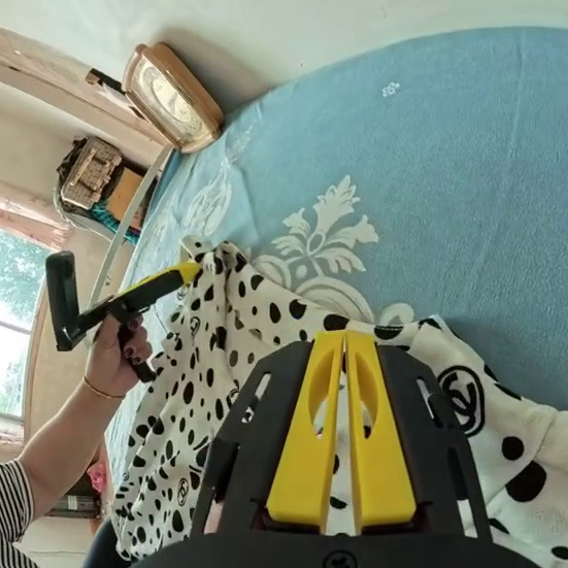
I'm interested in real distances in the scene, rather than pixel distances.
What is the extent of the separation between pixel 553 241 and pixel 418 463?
151mm

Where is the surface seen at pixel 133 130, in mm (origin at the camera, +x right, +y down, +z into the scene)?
(-1062, -1082, 1773)

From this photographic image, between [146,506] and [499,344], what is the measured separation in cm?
51.6

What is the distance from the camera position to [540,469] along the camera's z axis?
0.069 m

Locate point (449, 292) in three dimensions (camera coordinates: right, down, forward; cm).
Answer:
(10.0, 0.2, 15.6)

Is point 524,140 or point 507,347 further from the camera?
point 524,140

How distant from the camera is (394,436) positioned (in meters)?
0.065

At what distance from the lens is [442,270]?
16.5 cm

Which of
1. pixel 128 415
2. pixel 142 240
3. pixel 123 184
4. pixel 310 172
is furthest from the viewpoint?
pixel 123 184

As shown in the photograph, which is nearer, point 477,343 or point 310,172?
point 477,343

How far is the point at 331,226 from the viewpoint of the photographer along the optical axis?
10.35 inches

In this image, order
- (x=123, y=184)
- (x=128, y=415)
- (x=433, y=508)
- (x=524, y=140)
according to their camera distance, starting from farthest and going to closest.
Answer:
(x=123, y=184)
(x=128, y=415)
(x=524, y=140)
(x=433, y=508)

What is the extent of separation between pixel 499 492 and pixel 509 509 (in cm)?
1.1

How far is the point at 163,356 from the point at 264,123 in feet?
1.491

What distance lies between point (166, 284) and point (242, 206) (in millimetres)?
160

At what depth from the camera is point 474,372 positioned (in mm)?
108

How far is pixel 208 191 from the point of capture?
24.15 inches

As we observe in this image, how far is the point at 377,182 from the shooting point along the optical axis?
23.9 cm

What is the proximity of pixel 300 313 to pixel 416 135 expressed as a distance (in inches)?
7.48

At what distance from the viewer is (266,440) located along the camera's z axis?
7.0 cm

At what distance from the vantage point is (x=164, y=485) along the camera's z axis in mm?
324

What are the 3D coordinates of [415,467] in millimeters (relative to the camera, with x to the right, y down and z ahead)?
(31, 44, 56)

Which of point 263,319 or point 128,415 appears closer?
point 263,319
